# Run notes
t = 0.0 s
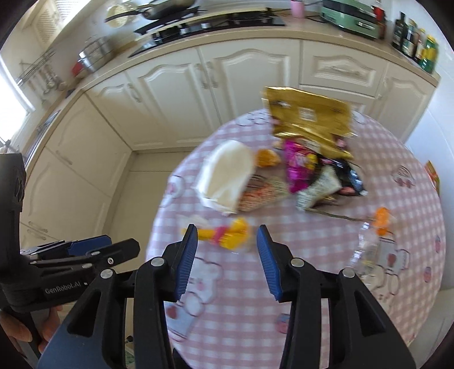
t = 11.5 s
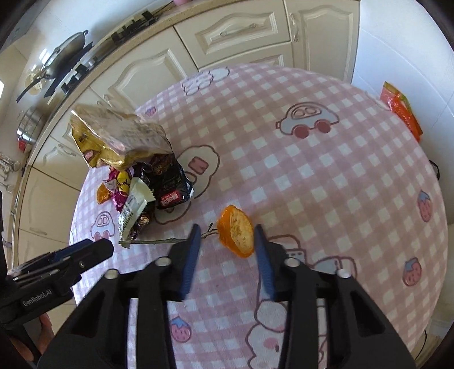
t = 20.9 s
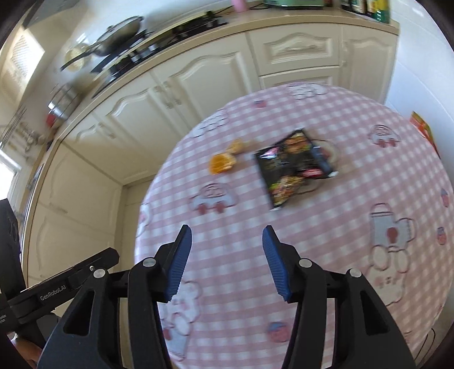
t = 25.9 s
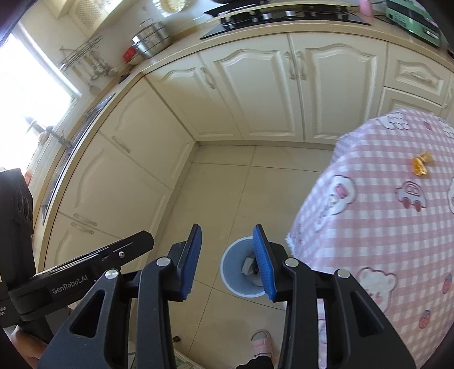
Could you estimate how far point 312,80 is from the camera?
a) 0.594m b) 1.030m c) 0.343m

a) 0.594m

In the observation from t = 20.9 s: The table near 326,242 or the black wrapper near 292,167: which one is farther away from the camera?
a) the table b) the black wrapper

b) the black wrapper

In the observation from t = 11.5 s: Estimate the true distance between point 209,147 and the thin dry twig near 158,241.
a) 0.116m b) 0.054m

a) 0.116m

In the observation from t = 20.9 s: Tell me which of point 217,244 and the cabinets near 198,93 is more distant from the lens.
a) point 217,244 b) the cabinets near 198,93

b) the cabinets near 198,93

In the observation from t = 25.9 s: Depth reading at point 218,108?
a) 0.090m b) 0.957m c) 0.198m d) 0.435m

b) 0.957m

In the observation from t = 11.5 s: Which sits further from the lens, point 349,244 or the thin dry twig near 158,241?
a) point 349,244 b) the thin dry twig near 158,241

b) the thin dry twig near 158,241

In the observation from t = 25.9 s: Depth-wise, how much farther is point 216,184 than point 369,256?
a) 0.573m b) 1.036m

b) 1.036m

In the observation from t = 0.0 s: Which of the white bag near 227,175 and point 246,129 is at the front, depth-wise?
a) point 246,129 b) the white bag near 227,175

b) the white bag near 227,175

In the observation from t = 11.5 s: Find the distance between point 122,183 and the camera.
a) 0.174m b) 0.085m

a) 0.174m

